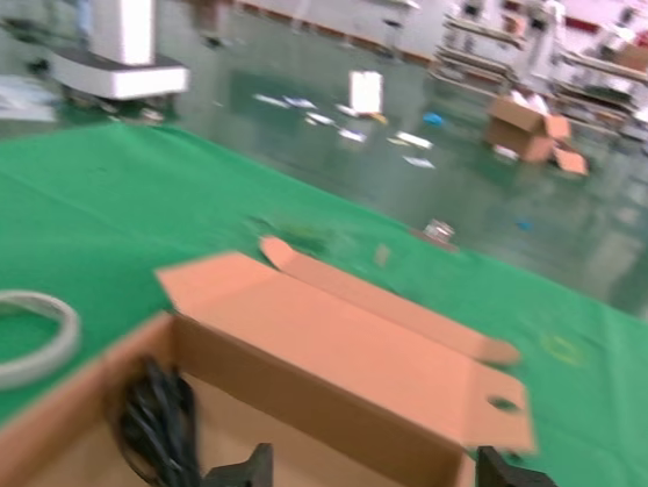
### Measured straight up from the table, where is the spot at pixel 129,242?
0.0 cm.

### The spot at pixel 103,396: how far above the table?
2.3 cm.

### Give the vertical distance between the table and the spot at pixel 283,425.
0.0 cm.

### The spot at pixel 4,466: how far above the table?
3.0 cm.

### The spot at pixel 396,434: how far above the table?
3.8 cm.

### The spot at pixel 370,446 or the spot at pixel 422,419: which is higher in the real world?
The spot at pixel 422,419.

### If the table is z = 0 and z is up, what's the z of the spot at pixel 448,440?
5.2 cm.

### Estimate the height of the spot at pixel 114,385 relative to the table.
2.5 cm.

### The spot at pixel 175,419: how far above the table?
2.3 cm.

